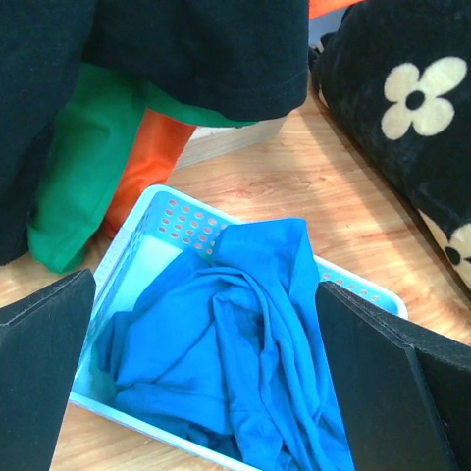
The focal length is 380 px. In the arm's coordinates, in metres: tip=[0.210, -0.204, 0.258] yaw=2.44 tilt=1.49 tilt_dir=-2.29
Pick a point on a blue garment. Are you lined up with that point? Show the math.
Blue garment: at (216, 360)
Spot straight below the gripper: (132, 394)
Gap right in the picture ≈ 0.061 m
Gap up in the picture ≈ 0.028 m
Picture right, in the arm's axes = (cos(yaw), sin(yaw)) = (cos(2.44), sin(2.44)) = (-0.764, 0.645)
Picture up, in the arm's axes = (-sin(yaw), cos(yaw)) = (-0.645, -0.764)
Move = gap right · picture right + gap up · picture up = 0.061 · (-0.764, 0.645) + 0.028 · (-0.645, -0.764) = (-0.065, 0.018) m
New position = tip + move = (0.210, -0.204) + (-0.065, 0.018) = (0.145, -0.186) m
Length of the move = √((-0.065)² + 0.018²) = 0.067 m
Lined up (within 0.02 m)? 0.067 ≥ 0.02, so no
